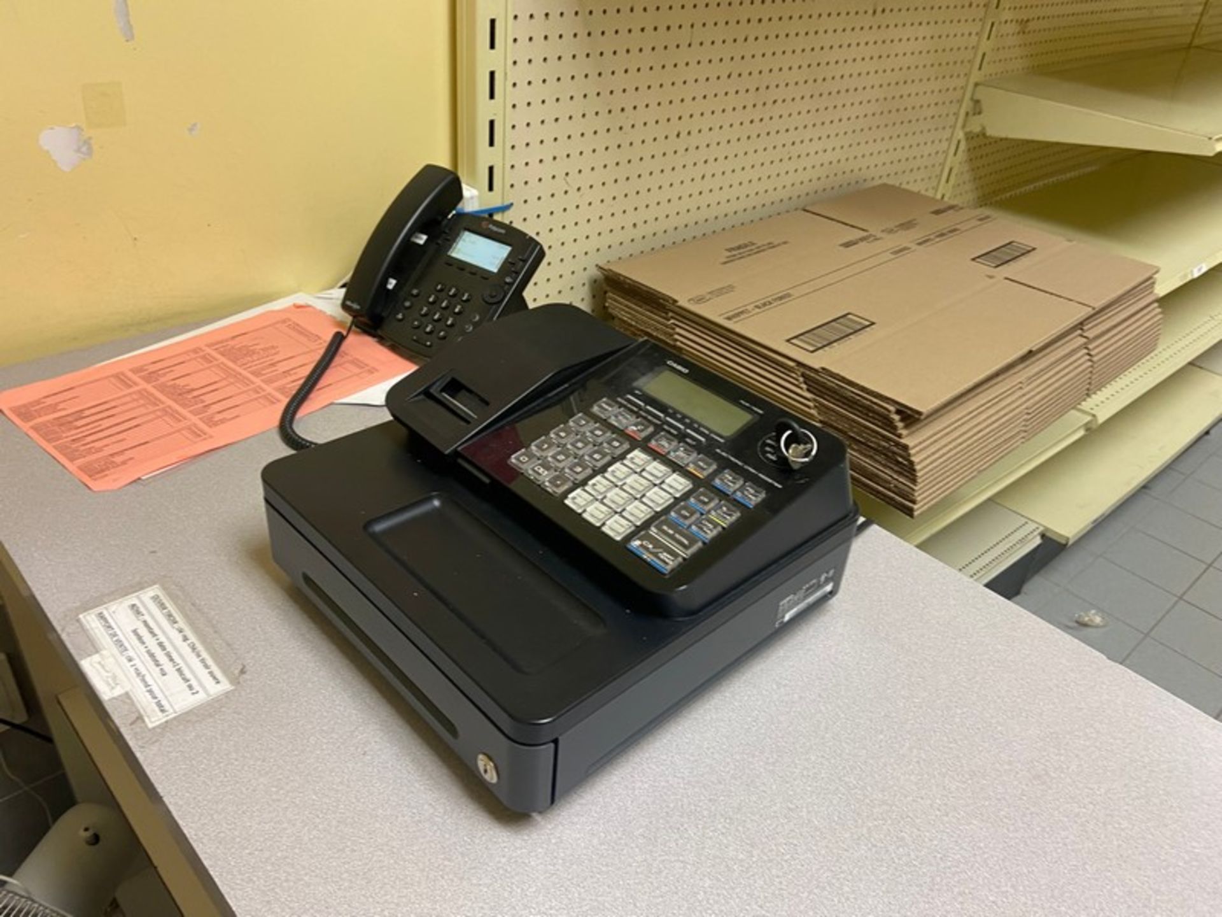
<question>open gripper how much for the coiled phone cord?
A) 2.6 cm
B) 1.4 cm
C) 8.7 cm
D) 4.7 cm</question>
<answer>B</answer>
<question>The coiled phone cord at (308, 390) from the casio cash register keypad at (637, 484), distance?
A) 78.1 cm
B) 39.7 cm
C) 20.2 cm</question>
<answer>B</answer>
